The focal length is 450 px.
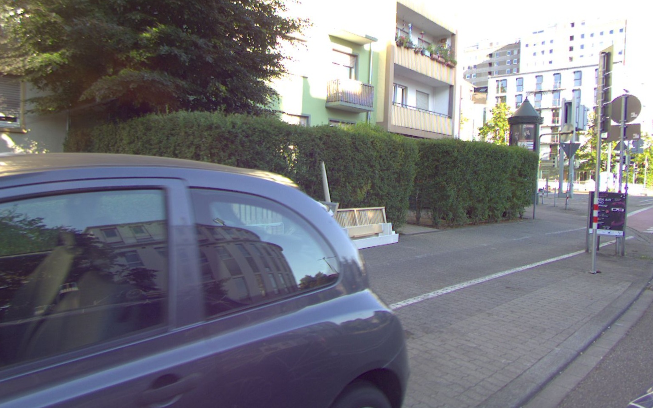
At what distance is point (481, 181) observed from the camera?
13.5m

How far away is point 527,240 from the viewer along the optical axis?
35.4 ft

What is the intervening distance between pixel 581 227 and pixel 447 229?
16.2 ft

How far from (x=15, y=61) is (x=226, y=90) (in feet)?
12.9

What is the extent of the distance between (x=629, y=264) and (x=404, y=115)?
570 inches

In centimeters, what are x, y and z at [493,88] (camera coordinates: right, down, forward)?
(2881, -1950, 8117)

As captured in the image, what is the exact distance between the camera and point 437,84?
87.6ft

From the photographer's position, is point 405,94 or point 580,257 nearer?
point 580,257

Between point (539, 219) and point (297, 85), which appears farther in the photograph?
point (297, 85)

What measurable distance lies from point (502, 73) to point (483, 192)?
7403 centimetres

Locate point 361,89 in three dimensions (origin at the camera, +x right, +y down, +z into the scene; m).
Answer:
(1.48, -4.73, 19.48)

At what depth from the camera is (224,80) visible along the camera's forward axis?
10302 mm

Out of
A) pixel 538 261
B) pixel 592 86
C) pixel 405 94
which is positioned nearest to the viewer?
pixel 538 261

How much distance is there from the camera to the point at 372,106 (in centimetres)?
1999

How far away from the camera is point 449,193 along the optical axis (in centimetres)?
1263

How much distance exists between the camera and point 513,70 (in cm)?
7884

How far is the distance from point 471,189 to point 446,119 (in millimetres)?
12938

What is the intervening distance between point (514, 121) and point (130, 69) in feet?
70.7

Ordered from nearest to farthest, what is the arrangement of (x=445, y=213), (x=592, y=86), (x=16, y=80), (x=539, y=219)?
(x=16, y=80) → (x=445, y=213) → (x=539, y=219) → (x=592, y=86)

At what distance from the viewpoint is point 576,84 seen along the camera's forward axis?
240ft

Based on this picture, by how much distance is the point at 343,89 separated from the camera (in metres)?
18.6

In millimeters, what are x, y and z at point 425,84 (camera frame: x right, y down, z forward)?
(5547, -6496, 25905)
